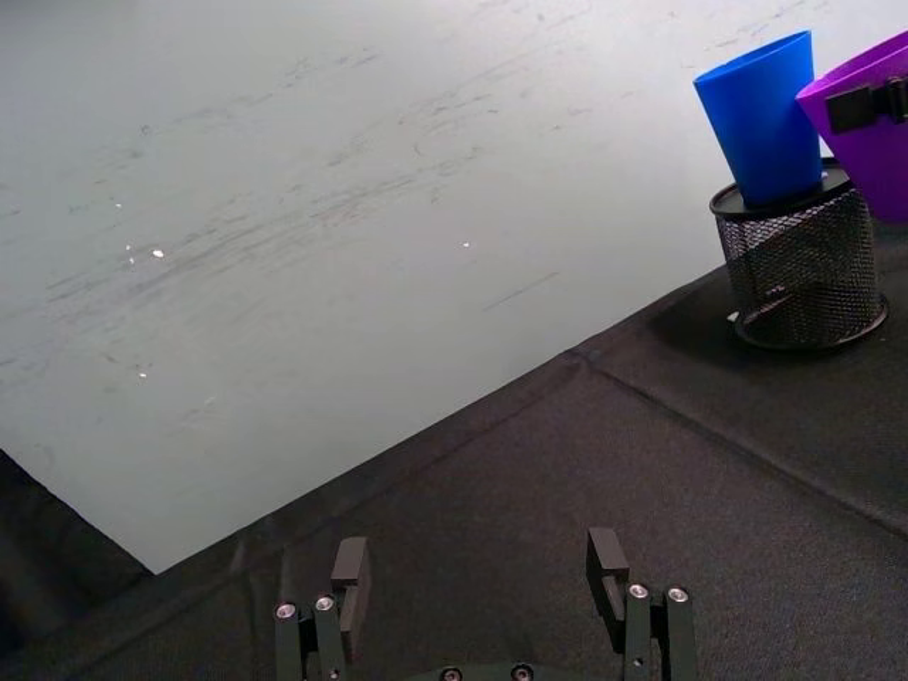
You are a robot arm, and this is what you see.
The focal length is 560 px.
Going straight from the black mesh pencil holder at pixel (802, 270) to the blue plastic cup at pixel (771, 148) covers 3 in.
